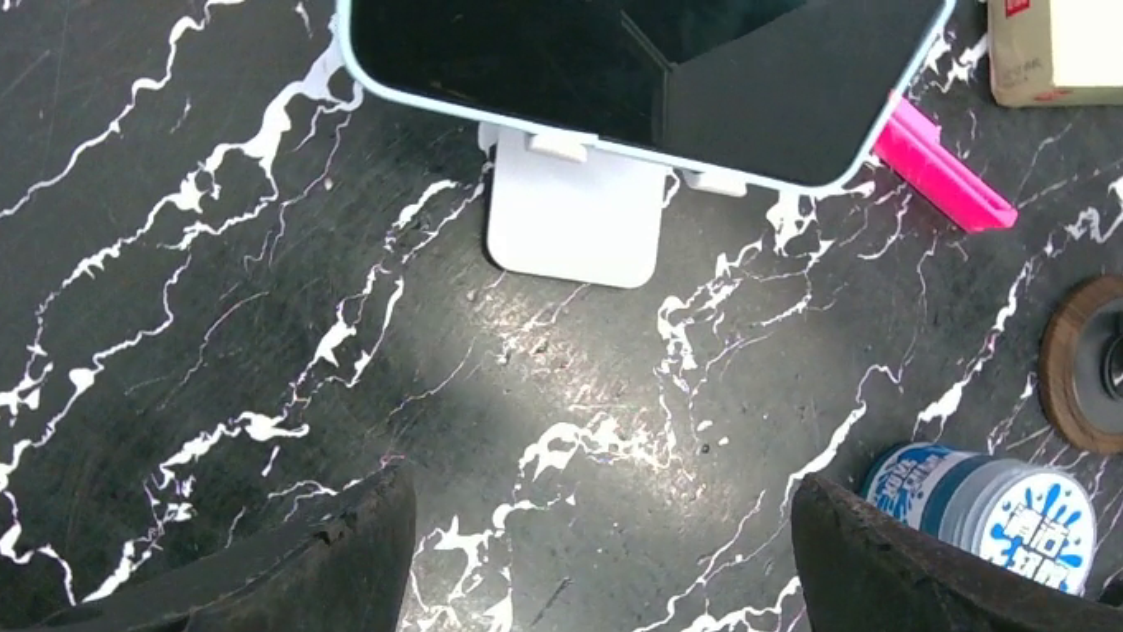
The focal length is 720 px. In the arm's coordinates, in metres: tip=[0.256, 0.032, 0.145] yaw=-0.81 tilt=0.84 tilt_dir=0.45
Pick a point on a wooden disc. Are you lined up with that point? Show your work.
Wooden disc: at (1107, 289)
Going straight down, the gripper lands at: (493, 419)
Error right in the image ≈ 0.311 m
Error up in the image ≈ 0.058 m
Image right, in the arm's axes = (cos(yaw), sin(yaw)) = (cos(-0.81), sin(-0.81)) = (0.689, -0.724)
Image up, in the arm's axes = (-sin(yaw), cos(yaw)) = (0.724, 0.689)
Move = error right × image right + error up × image up = 0.311 × (0.689, -0.724) + 0.058 × (0.724, 0.689) = (0.256, -0.185) m
New position = tip + move = (0.256, 0.032) + (0.256, -0.185) = (0.512, -0.153) m
Distance to move = √(0.256² + (-0.185)²) = 0.316 m
Lined up (within 0.02 m)? 0.316 ≥ 0.02, so no
